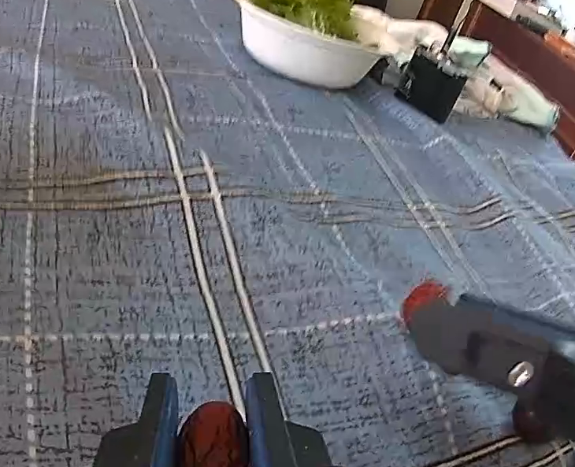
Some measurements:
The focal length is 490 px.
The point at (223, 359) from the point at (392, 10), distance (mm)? around 1906 mm
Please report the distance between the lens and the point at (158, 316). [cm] around 17.6 cm
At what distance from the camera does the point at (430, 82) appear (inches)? around 16.8 in
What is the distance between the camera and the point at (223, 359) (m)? around 0.172 m
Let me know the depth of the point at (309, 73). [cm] around 38.0 cm
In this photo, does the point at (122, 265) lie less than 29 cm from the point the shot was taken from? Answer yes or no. yes
